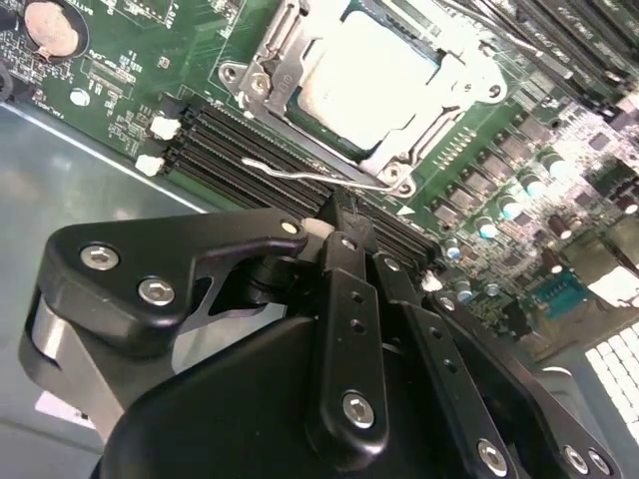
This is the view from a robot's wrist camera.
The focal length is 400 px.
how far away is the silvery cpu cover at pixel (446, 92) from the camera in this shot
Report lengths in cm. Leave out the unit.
15.7
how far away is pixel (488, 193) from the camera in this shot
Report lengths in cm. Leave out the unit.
18.8
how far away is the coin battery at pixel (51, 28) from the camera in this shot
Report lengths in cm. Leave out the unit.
15.2
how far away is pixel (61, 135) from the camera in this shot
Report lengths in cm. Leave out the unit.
17.7
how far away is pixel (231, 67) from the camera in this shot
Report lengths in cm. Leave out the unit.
16.1
